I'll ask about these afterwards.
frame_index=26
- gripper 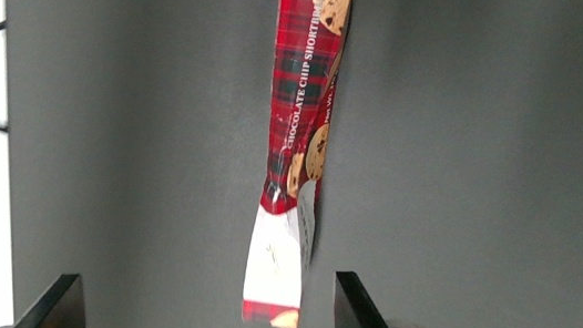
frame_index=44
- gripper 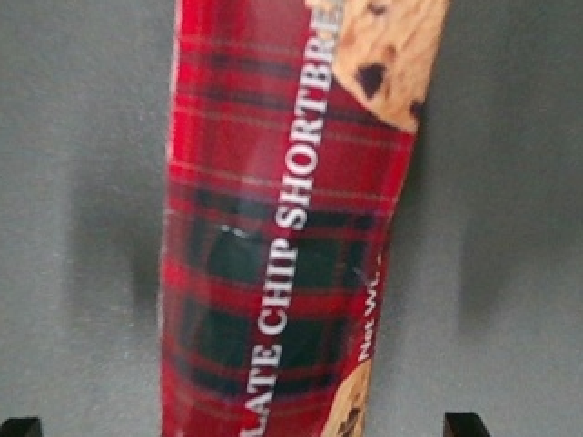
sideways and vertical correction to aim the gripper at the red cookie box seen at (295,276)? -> right: 1.2 cm / up: 5.0 cm
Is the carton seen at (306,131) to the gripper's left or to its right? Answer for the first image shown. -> right
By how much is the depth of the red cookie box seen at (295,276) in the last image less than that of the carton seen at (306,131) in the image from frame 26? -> 15.7 cm
